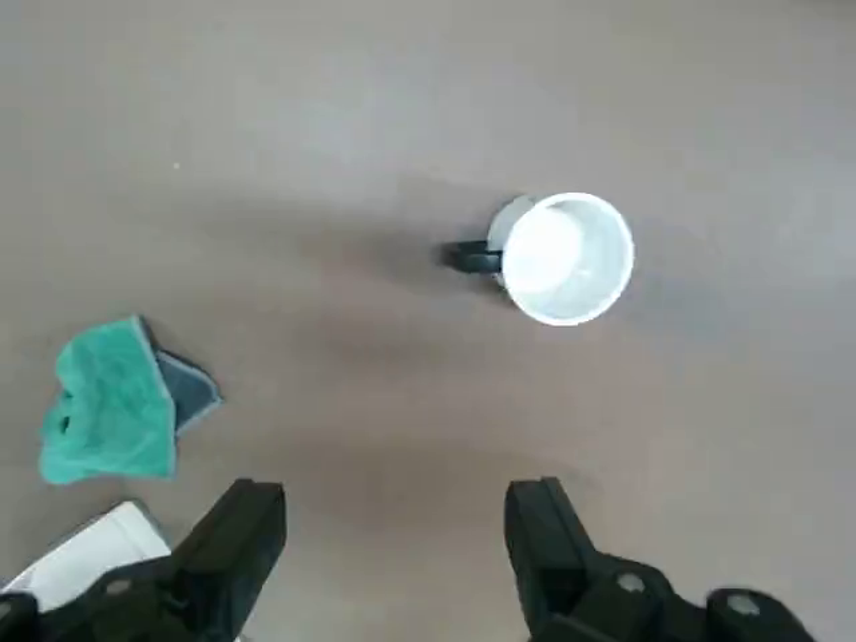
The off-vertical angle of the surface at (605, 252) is 5°.
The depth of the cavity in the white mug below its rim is 7cm.
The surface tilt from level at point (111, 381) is 16°.
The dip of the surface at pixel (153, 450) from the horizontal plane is 31°.
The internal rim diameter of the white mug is 9cm.
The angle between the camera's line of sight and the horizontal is 74°.
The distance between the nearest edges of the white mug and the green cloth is 25cm.
